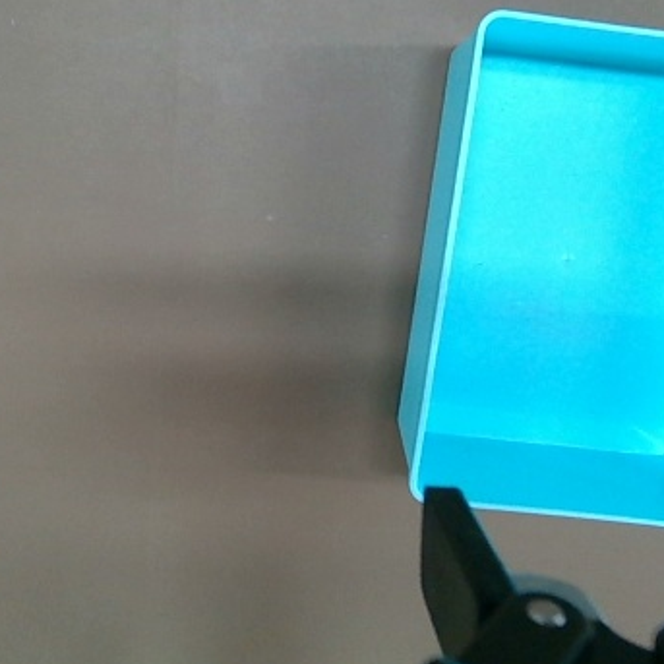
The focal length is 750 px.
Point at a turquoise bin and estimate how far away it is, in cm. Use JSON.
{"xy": [633, 194], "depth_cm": 55.5}
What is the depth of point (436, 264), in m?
0.495
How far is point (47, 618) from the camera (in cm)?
60.6
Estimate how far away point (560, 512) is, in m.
0.487
